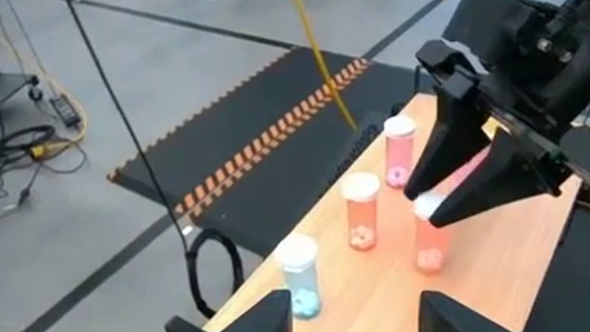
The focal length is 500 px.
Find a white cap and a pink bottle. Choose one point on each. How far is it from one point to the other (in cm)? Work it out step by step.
White cap: pixel (295, 252), depth ≈ 32.4 cm
Pink bottle: pixel (401, 126), depth ≈ 42.0 cm
Offset across the image ≈ 13.4 cm
Depth offset = 42.0 - 32.4 = 9.6 cm
Total distance = √(offset across the image² + depth offset²) = √(13.4² + 9.6²) = 16.5 cm
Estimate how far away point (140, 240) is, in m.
1.93
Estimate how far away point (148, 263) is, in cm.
183.4
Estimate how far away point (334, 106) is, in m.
2.45
